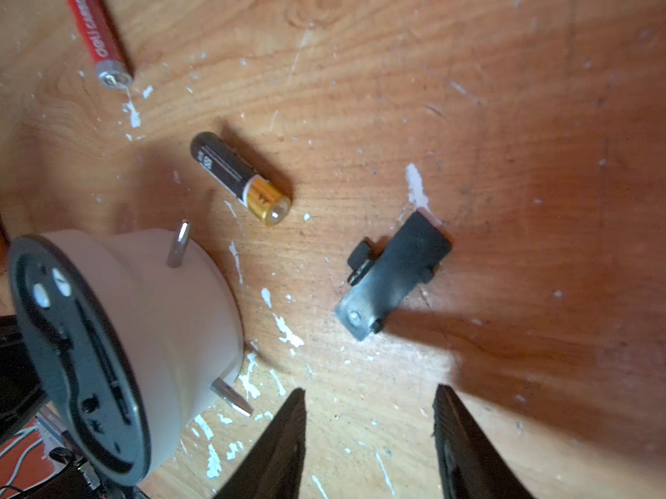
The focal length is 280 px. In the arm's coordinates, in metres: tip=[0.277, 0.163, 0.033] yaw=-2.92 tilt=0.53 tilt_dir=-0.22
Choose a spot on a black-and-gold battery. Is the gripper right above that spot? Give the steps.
Black-and-gold battery: at (241, 179)
Going straight down, the gripper lands at: (398, 367)
Error right in the image ≈ -0.063 m
Error up in the image ≈ 0.067 m
Image right, in the arm's axes = (cos(yaw), sin(yaw)) = (cos(-2.92), sin(-2.92)) = (-0.976, -0.220)
Image up, in the arm's axes = (-sin(yaw), cos(yaw)) = (0.220, -0.976)
Move = error right × image right + error up × image up = -0.063 × (-0.976, -0.220) + 0.067 × (0.220, -0.976) = (0.076, -0.052) m
New position = tip + move = (0.277, 0.163) + (0.076, -0.052) = (0.353, 0.111) m
Distance to move = √(0.076² + (-0.052)²) = 0.092 m
Lined up (within 0.02 m)? 0.092 ≥ 0.02, so no
